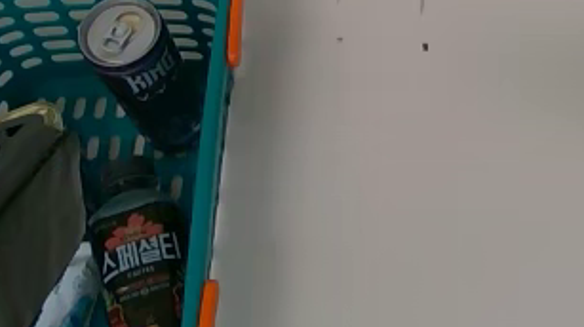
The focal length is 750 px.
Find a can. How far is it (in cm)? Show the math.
Position in the image: (128, 48)
Edge pixels: (116, 96), (178, 50)
Apparent size = √((178 − 116)² + (96 − 50)²) = 77 px
Physical size ≈ 5.3 cm
Distance from the camera = focal length × physical size ÷ apparent size = 750 × 5.3 ÷ 77 = 51.6 cm
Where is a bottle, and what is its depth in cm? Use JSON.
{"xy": [137, 229], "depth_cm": 51.5}
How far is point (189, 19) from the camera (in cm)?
57.7
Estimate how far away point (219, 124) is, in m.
0.42
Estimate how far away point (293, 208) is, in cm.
45.2
